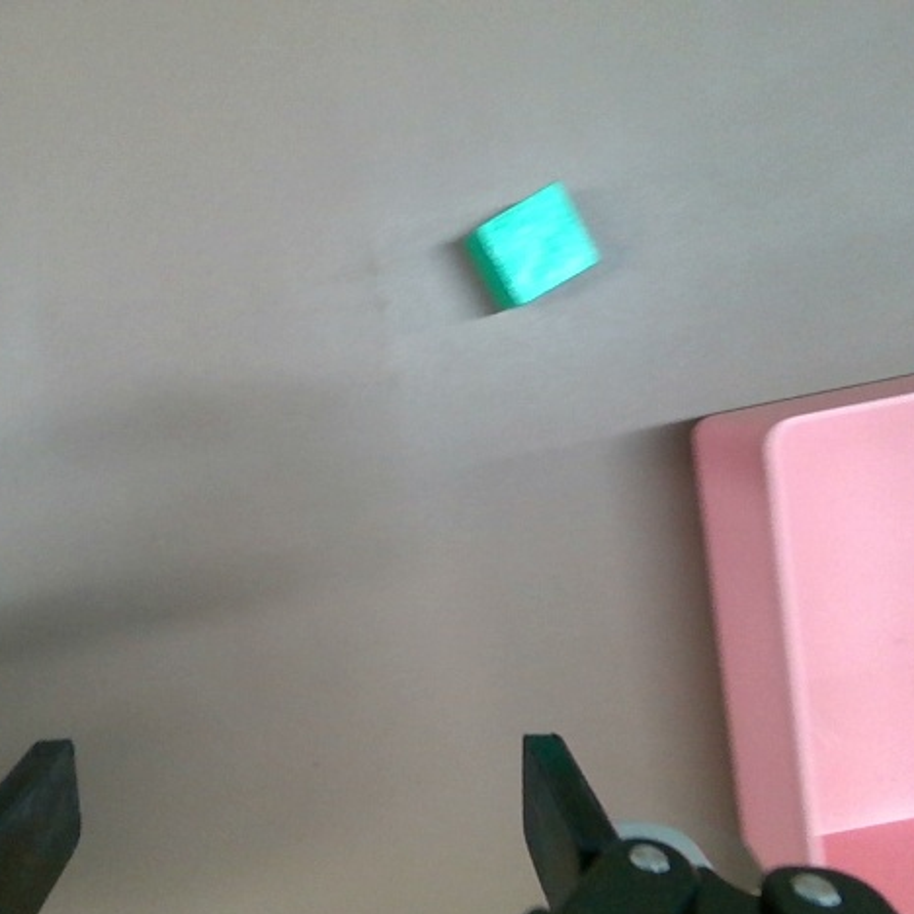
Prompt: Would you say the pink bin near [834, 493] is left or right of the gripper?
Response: right

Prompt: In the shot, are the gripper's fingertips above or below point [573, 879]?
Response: Above.

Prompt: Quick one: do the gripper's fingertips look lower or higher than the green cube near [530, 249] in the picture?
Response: Lower.

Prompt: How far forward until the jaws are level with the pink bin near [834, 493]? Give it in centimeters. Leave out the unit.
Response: 31.3

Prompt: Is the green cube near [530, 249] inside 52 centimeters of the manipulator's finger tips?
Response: Yes.

